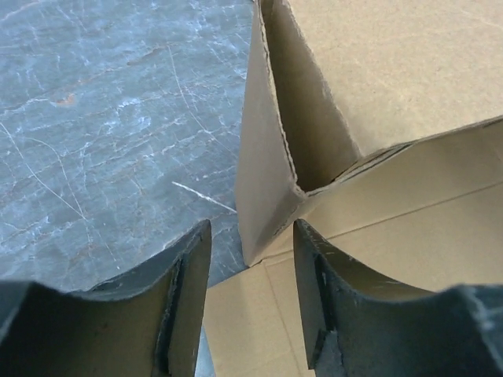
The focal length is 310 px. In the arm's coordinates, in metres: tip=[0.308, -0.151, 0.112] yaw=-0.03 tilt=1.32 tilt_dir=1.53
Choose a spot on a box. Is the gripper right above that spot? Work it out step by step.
Box: at (372, 129)
Where the gripper would land: (245, 267)
Offset right in the picture ≈ 0.034 m
Offset up in the picture ≈ 0.010 m
Picture right, in the arm's axes = (cos(yaw), sin(yaw)) = (cos(-0.03), sin(-0.03)) = (1.000, -0.030)
Picture up, in the arm's axes = (-sin(yaw), cos(yaw)) = (0.030, 1.000)
Move = offset right * picture right + offset up * picture up = 0.034 * (1.000, -0.030) + 0.010 * (0.030, 1.000) = (0.034, 0.009) m
Target = tip + move = (0.308, -0.151) + (0.034, 0.009) = (0.342, -0.142) m
Length of the move = sqrt(0.034^2 + 0.009^2) = 0.035 m
Lined up (within 0.02 m)? 0.035 >= 0.02, so no
